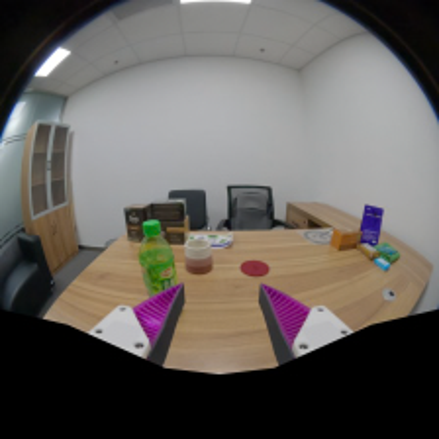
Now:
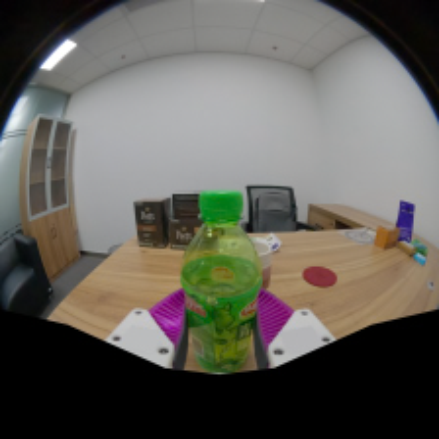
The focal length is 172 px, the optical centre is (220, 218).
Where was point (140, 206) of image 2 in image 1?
[128, 211]
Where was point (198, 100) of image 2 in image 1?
[186, 105]
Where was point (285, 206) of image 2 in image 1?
[261, 205]
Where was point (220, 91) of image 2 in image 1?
[207, 94]
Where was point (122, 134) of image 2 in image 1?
[116, 137]
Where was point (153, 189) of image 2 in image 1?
[145, 188]
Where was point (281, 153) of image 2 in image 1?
[263, 154]
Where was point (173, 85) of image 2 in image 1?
[163, 89]
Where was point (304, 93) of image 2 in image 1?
[291, 94]
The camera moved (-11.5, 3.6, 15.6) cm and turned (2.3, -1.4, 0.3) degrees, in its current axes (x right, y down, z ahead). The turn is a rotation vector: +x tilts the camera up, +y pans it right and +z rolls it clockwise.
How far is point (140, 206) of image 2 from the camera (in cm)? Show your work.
Match in image 1: (128, 211)
Lens distortion: too large to triangulate
Estimated depth ≈ 47.4 cm
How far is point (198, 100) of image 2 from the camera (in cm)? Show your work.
Match in image 1: (186, 105)
Lens distortion: too large to triangulate
Estimated depth ≈ 147.6 cm
